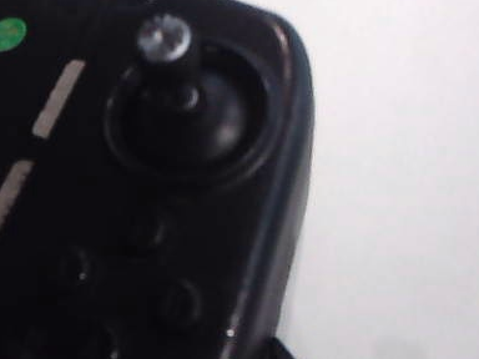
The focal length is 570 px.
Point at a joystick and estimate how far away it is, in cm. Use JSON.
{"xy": [165, 41], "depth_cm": 8.2}
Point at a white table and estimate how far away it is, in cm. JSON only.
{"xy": [408, 13], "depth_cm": 14.1}
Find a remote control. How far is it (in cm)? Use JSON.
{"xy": [8, 201], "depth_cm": 10.5}
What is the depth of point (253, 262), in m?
0.081
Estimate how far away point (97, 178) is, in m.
0.096
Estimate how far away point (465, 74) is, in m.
0.130
